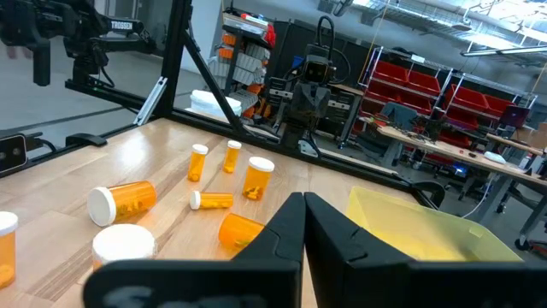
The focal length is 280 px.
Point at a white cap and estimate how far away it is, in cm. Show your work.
Pixel: (259, 162)
Endpoints: (248, 160), (274, 168)
Apparent size = sqrt((274 - 248)**2 + (168 - 160)**2) = 27 px
Real size ~ 4.5 cm
Depth = focal length * real size / apparent size = 280 * 4.5 / 27 = 46.7 cm
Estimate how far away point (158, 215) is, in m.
0.371
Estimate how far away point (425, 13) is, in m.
4.493
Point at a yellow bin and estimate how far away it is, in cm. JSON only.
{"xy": [433, 235], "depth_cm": 50.5}
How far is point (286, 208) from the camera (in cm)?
8.9
